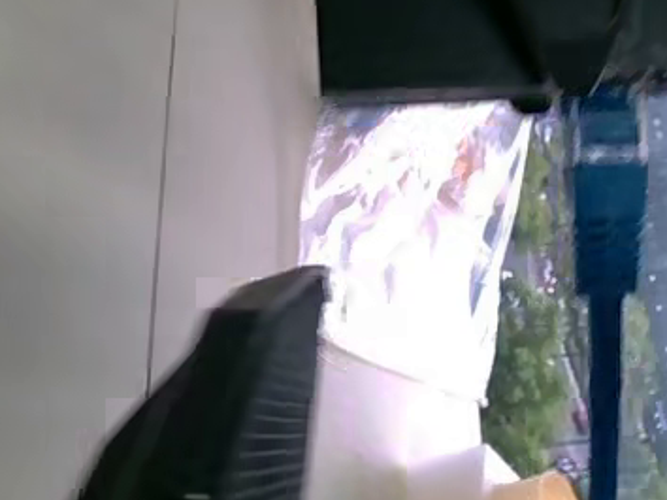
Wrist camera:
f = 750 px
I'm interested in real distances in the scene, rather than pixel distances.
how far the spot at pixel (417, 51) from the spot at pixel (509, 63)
13 mm
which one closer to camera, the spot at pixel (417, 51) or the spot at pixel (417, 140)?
the spot at pixel (417, 51)
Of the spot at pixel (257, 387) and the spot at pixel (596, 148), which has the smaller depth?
the spot at pixel (257, 387)
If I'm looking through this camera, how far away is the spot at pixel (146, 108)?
279 mm
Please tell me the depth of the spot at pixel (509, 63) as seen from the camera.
100 mm
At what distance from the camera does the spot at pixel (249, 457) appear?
67 mm
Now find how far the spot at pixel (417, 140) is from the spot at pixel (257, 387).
381 mm
